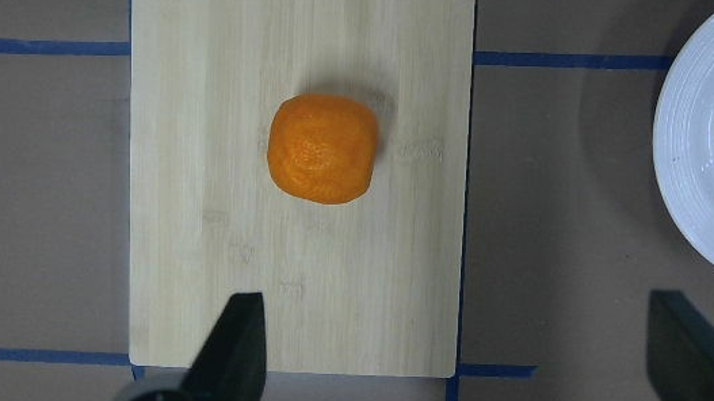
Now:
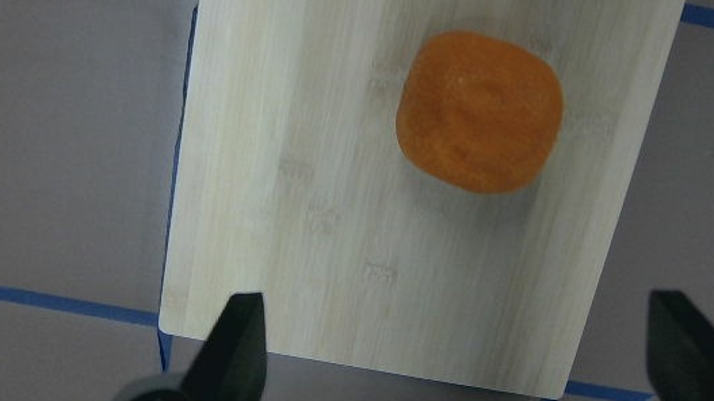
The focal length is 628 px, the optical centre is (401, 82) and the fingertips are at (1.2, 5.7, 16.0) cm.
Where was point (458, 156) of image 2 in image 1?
[303, 176]
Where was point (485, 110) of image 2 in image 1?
[314, 141]
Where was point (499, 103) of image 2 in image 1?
[323, 135]
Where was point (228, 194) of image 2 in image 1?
[168, 244]
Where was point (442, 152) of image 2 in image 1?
[291, 175]
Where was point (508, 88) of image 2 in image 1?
[329, 125]
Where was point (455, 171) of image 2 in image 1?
[304, 187]
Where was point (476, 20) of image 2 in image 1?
[325, 86]
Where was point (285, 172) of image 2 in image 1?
[208, 220]
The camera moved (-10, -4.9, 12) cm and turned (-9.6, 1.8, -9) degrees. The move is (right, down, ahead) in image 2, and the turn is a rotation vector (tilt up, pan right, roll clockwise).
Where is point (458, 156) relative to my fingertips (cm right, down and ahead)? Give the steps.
Match in image 1: (303, 176)
Lens distortion: small
Without the rotation = (303, 176) rotated by (9.6, -1.8, 9) degrees = (278, 53)
Parallax in x = 278 - 458 = -180 px
Pixels from centre = 278 - 401 = -123 px
Depth = (focal length × move right - pixels from centre × move ahead) / parallax = (628 × (-10) - (-123) × 12) / (-180) = (-6280 - (-1476)) / (-180) = -4804 / (-180) = 26.7 cm
Right of the camera = (x - centre x) × depth / focal length = (458 - 401) × 26.7 / 628 = 2.4 cm
Down from the camera = (y - centre y) × depth / focal length = (156 - 82) × 26.7 / 628 = 3.1 cm
Offset = (right, down, depth) - fingertips = (2.4, 3.1, 26.7) - (1.2, 5.7, 16.0) = (1.2, -2.6, 10.7) cm
Would closing now pinch that exact spot? no
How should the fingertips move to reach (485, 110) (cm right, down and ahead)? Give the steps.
Match in image 1: (314, 141)
Lens distortion: small
Without the rotation = (314, 141) rotated by (9.6, -1.8, 9) degrees = (294, 20)
Parallax in x = 294 - 485 = -191 px
Pixels from centre = 294 - 401 = -107 px
Depth = (focal length × move right - pixels from centre × move ahead) / parallax = (628 × (-10) - (-107) × 12) / (-191) = (-6280 - (-1284)) / (-191) = -4996 / (-191) = 26.2 cm
Right of the camera = (x - centre x) × depth / focal length = (485 - 401) × 26.2 / 628 = 3.5 cm
Down from the camera = (y - centre y) × depth / focal length = (110 - 82) × 26.2 / 628 = 1.2 cm
Offset = (right, down, depth) - fingertips = (3.5, 1.2, 26.2) - (1.2, 5.7, 16.0) = (2.3, -4.5, 10.2) cm
Would closing now pinch that exact spot? no
